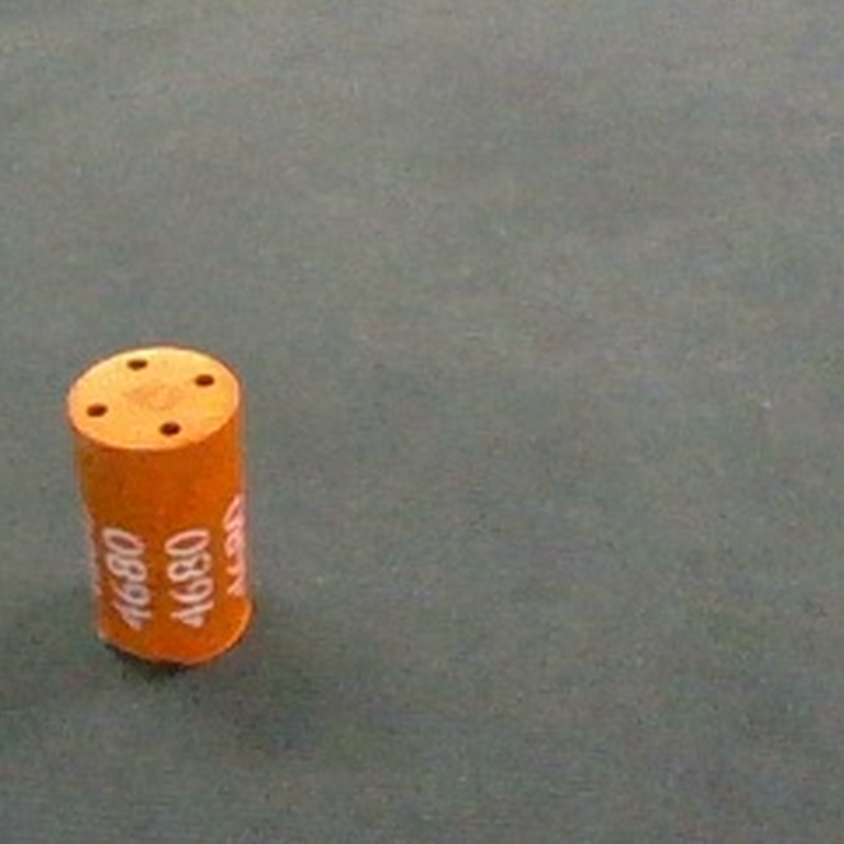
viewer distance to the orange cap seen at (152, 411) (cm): 36
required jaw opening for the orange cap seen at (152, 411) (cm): 4
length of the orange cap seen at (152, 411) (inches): 3
